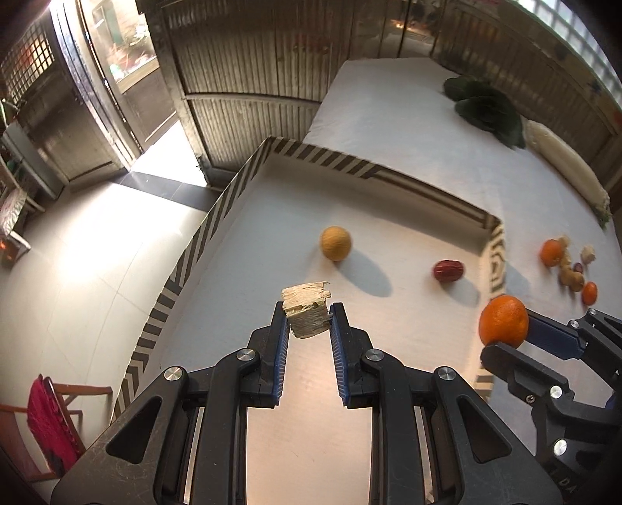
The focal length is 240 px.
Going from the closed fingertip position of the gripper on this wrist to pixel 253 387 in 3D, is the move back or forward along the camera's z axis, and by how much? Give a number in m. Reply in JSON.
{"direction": "back", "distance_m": 0.063}

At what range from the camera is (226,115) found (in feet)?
2.505

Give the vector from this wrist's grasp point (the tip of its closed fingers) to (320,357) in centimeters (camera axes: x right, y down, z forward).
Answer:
(0.9, 3.5, 1.9)

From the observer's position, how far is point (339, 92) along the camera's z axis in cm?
30.9

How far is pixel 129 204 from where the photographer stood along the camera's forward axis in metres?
1.175

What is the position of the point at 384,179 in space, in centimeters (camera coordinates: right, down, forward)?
(6.4, -6.2, 18.6)

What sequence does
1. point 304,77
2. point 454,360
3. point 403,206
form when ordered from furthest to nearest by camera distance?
point 304,77 > point 403,206 > point 454,360

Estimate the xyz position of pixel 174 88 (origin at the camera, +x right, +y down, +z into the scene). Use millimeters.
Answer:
(-520, -644, 661)

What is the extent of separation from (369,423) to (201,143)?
45.46 inches

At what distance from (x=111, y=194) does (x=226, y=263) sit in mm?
1721

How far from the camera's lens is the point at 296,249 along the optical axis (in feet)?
0.600

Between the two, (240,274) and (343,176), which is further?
(343,176)

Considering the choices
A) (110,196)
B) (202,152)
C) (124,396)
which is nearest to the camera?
(124,396)

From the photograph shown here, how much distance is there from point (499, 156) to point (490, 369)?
13.01 inches

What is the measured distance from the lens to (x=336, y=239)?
0.164 meters

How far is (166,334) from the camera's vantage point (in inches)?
5.58

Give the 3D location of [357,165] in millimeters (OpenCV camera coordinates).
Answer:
(41, -73, 186)

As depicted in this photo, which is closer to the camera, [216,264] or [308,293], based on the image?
[308,293]

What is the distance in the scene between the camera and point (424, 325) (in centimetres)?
15.8

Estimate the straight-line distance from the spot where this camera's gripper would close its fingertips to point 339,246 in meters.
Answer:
0.057

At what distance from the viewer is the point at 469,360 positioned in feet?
0.466

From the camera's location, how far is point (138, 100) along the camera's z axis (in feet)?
3.605

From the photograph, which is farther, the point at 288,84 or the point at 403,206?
the point at 288,84

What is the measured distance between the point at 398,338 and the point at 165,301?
16.1cm

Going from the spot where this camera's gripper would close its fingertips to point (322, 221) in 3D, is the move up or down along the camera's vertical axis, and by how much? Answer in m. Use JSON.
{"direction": "up", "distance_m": 0.061}

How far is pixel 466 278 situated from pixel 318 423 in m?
0.164

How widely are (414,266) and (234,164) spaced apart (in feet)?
3.439
